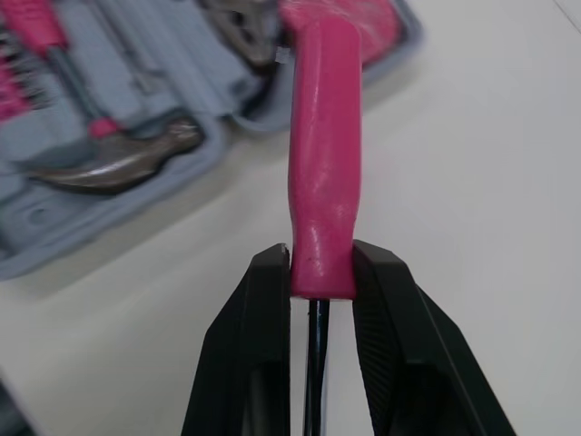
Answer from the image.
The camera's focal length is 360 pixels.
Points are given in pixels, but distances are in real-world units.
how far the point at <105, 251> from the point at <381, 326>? roughly 5.4 inches
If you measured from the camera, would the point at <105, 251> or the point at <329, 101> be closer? the point at <329, 101>
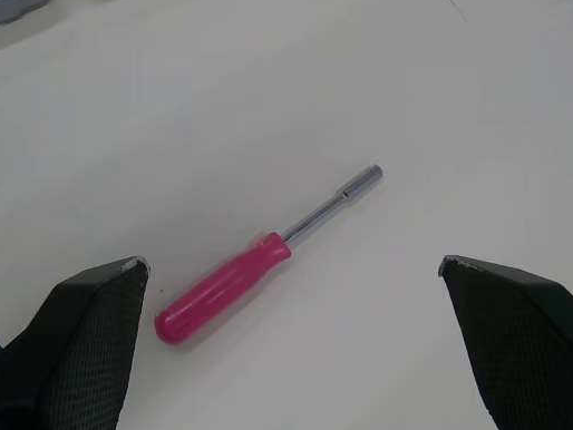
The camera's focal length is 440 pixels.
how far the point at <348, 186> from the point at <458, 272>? roughly 7.2 inches
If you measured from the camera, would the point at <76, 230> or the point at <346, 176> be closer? the point at <76, 230>
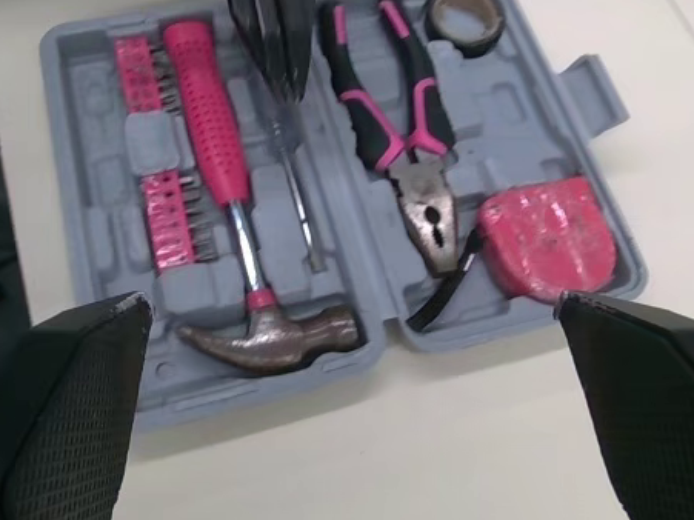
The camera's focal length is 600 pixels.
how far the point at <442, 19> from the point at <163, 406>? roughly 9.6 inches
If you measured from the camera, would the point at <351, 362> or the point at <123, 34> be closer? the point at <351, 362>
